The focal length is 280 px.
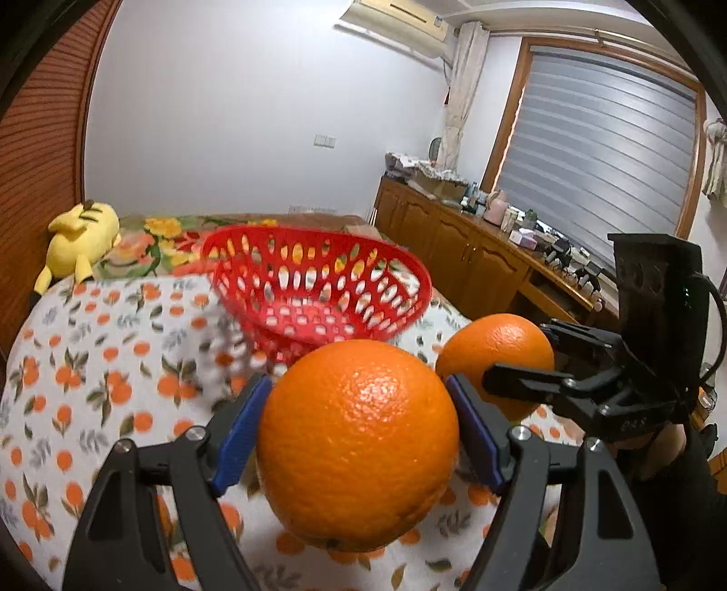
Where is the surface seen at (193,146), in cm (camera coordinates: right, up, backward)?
(-117.7, 108.8, -147.0)

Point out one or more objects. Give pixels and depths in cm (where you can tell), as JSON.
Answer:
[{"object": "yellow plush toy", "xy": [82, 237]}, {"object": "wooden sideboard", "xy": [477, 255], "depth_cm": 151.8}, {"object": "empty red basket", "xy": [314, 282], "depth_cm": 39.5}]

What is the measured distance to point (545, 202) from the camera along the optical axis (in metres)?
1.49

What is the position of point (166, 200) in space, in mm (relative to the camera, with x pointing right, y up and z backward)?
(-1432, 746, -1592)

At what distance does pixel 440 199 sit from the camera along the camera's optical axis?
5.827ft

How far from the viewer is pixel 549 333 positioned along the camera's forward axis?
19.0 centimetres

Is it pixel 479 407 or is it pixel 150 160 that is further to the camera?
pixel 150 160

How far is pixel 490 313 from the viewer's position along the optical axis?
1.47 meters

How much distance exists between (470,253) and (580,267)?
70.2 cm

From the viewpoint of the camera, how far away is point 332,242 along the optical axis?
1.288ft

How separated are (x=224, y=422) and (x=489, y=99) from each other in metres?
2.50

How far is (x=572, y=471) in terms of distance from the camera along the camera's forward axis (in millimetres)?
53

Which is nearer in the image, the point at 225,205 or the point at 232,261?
the point at 232,261

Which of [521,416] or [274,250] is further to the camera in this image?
[274,250]

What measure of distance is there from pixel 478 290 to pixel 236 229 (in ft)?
4.87

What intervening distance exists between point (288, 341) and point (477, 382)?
0.440ft

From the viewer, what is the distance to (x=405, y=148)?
2.23 m

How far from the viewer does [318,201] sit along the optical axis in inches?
87.29
